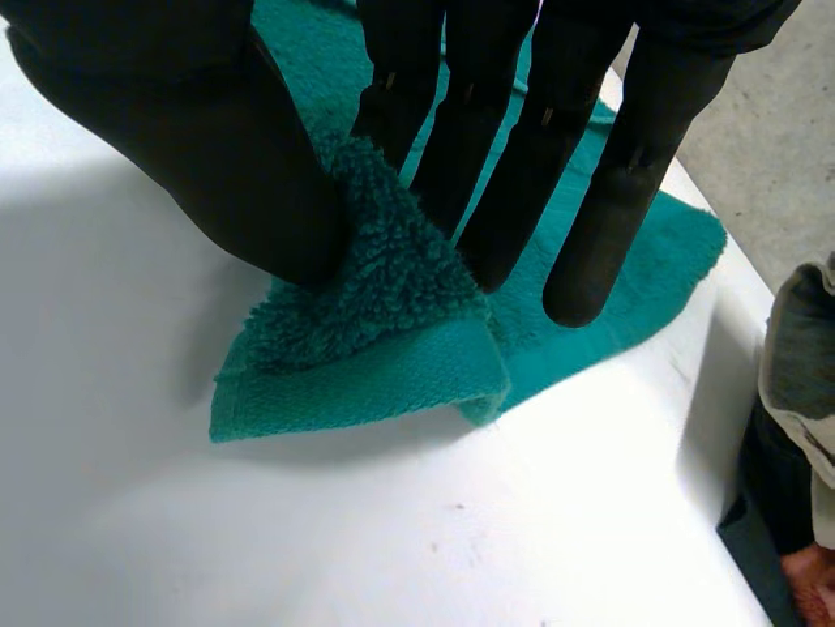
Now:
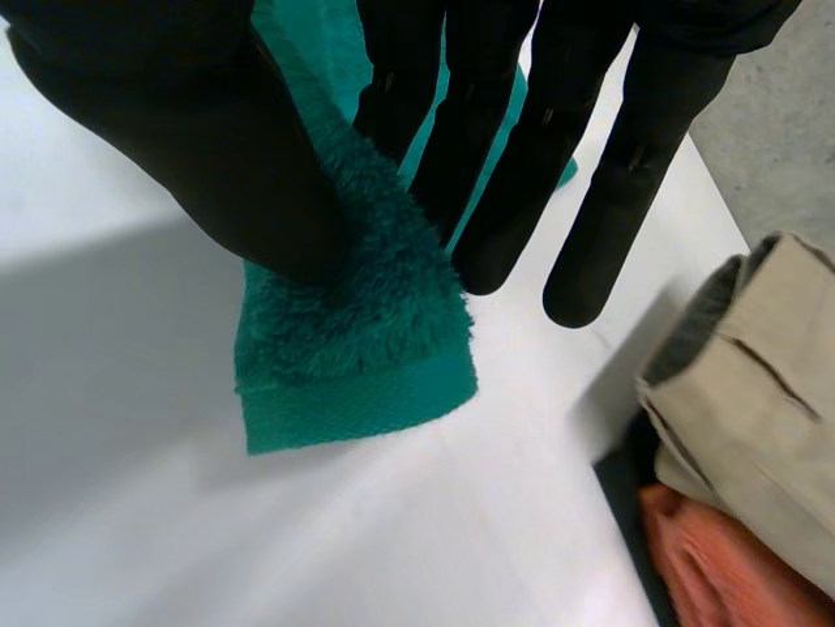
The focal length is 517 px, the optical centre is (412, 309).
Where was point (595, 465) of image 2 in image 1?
[719, 529]
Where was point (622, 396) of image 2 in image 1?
[718, 433]
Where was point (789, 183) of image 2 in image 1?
[791, 204]
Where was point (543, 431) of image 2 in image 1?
[659, 491]
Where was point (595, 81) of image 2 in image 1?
on the gripper
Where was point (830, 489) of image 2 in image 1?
out of view
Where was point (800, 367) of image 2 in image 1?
out of view
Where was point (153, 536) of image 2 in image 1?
out of view
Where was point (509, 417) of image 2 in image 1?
[622, 476]
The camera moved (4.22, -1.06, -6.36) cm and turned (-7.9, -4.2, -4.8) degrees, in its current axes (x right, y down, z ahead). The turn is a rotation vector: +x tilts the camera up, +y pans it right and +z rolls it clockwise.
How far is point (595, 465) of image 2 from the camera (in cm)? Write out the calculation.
Same point in image 1: (719, 529)
Lens distortion: small
Without the rotation = (719, 529) rotated by (7.9, 4.2, 4.8) degrees = (738, 483)
Parallax in x = 738 − 595 = 143 px
Pixels from centre = 738 − 412 = 326 px
Depth = (focal length × move right − pixels from centre × move ahead) / parallax = (517 × 4.22 − 326 × (-6.36)) / 143 = (2181.74 − (-2073.36)) / 143 = 4255.1 / 143 = 29.8 cm
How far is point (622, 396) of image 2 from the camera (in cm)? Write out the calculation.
Same point in image 1: (718, 433)
Lens distortion: small
Without the rotation = (718, 433) rotated by (7.9, 4.2, 4.8) degrees = (753, 391)
Parallax in x = 753 − 622 = 131 px
Pixels from centre = 753 − 412 = 341 px
Depth = (focal length × move right − pixels from centre × move ahead) / parallax = (517 × 4.22 − 341 × (-6.36)) / 131 = (2181.74 − (-2168.76)) / 131 = 4350.5 / 131 = 33.2 cm
